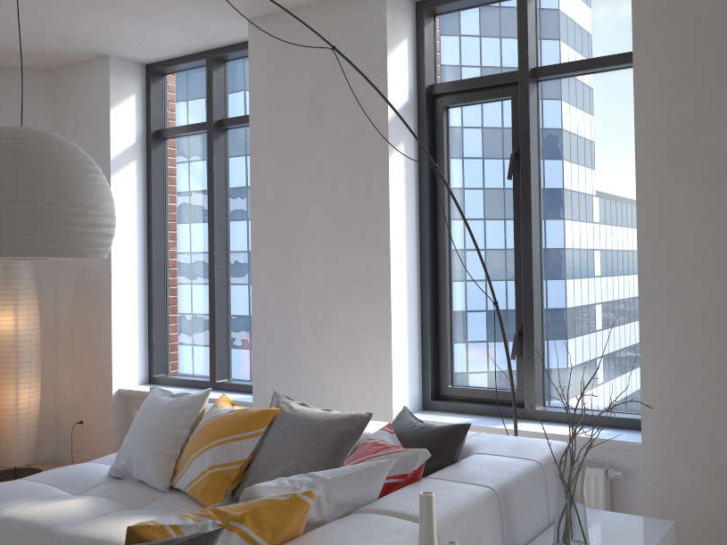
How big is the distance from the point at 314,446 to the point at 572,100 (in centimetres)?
234

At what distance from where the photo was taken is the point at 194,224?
5786mm

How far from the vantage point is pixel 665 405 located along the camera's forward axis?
142 inches

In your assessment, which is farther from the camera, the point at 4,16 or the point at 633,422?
the point at 4,16

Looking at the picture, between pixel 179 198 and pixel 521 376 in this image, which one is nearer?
pixel 521 376

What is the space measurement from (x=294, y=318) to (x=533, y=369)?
141 cm

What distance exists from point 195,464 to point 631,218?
249 cm

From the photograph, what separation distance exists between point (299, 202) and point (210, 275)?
1179 millimetres

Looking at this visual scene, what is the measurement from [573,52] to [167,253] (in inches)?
128

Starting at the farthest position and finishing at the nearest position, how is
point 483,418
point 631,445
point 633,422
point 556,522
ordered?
point 483,418 → point 633,422 → point 631,445 → point 556,522

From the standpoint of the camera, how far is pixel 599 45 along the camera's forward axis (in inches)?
166

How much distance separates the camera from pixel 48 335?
19.4ft

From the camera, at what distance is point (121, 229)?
18.6 feet

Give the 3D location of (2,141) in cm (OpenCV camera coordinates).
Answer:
(-110, -40, 236)

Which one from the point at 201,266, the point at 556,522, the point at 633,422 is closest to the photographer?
the point at 556,522

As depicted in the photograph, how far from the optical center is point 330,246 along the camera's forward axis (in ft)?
15.0

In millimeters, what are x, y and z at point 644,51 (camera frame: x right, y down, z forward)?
(1279, -1008, 3640)

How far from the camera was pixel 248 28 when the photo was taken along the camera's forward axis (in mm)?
4890

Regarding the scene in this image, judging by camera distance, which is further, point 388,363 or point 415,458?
point 388,363

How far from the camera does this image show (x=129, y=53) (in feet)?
18.2

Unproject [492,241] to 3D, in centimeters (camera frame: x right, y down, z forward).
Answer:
(74, -18, 454)

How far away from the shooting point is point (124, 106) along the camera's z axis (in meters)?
5.69

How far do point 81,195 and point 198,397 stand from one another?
157 centimetres
